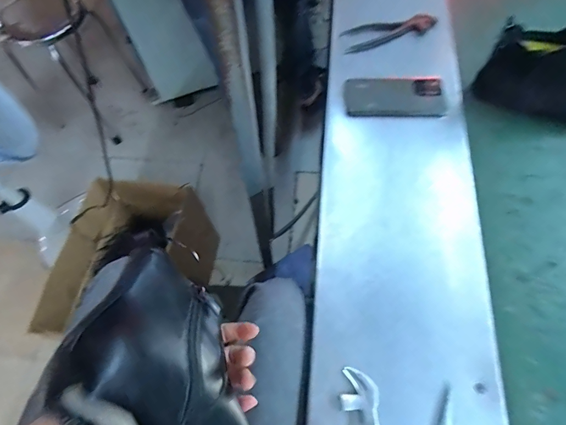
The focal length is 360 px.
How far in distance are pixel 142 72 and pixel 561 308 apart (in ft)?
5.29

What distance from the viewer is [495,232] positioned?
1.808 ft

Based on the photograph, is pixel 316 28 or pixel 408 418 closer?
pixel 408 418

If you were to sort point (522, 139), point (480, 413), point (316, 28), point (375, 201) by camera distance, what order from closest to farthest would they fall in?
point (480, 413) < point (375, 201) < point (522, 139) < point (316, 28)

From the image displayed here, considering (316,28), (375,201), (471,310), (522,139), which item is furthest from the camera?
(316,28)

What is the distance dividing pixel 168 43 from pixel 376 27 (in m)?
0.90

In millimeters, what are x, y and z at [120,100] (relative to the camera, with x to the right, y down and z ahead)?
(-762, -523, 1684)

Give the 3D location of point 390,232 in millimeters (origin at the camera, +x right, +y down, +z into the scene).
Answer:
(159, 29, 531)

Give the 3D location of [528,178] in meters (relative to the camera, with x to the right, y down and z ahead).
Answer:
(0.406, -0.057, 0.594)

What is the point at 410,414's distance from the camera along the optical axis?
1.412ft

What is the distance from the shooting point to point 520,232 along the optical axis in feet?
1.82

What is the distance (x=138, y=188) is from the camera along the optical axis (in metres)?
1.01

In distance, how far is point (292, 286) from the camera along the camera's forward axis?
51.0 cm

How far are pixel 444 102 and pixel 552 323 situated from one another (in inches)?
14.66

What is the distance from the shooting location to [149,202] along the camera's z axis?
1.05m

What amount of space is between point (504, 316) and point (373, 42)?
53.4cm

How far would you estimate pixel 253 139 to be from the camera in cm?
55.5

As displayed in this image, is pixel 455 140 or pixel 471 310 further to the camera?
pixel 455 140

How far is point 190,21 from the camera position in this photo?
1.17 m

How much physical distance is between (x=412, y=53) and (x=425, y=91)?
11.6cm

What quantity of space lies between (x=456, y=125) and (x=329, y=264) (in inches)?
12.85

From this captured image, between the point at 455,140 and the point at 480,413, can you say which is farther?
the point at 455,140

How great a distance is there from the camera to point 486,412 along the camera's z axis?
0.42 m
